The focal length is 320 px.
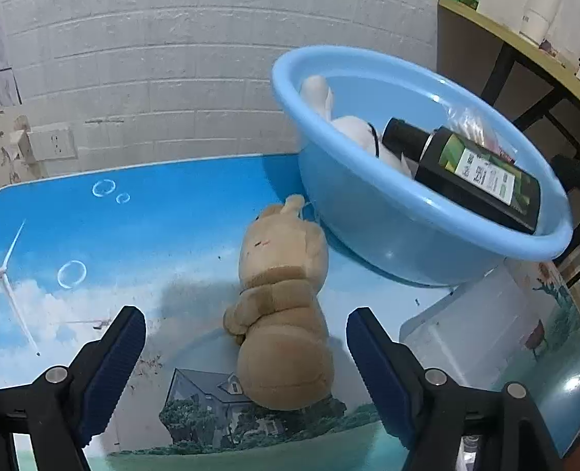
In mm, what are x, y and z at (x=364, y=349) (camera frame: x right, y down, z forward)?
(26, 38, 99)

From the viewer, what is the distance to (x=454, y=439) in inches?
2.07

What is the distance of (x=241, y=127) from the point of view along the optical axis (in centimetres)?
66.7

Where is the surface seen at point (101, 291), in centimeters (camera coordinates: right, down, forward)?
(-11.2, 3.5, 16.3)

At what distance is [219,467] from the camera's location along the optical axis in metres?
0.119

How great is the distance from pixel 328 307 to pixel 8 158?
0.817 m

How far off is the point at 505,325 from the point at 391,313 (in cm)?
8.5

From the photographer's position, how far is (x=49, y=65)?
0.411 metres

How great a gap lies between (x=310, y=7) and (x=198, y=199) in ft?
1.598

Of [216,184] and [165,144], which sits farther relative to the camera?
[165,144]

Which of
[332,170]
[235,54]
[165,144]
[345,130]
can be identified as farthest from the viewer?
[165,144]

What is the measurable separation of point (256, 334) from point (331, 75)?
0.230 meters

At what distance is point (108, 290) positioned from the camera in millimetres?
165

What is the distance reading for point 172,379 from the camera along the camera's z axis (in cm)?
14.3

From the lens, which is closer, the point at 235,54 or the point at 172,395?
the point at 172,395

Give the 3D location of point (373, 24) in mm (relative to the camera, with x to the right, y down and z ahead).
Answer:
(188, -427, 527)

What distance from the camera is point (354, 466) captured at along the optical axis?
0.130 meters

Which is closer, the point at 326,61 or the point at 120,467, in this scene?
the point at 120,467

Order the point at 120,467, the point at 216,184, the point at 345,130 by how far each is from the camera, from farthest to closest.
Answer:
the point at 216,184, the point at 345,130, the point at 120,467

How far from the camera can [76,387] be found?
0.196 feet

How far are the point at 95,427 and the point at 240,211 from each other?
0.184 m

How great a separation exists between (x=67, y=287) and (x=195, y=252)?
8.8 centimetres

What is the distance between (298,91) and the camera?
19.8 cm
